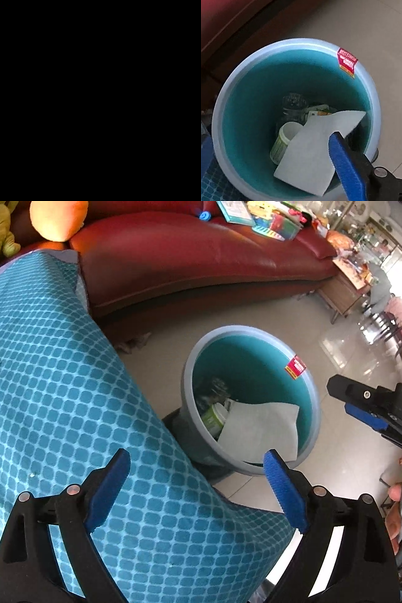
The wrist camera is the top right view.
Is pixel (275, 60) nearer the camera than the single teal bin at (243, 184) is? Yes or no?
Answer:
No
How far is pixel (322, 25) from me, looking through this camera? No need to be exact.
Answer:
79 centimeters
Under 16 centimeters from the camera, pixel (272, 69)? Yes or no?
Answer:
No
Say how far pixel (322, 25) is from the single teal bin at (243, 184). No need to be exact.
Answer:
74 centimeters
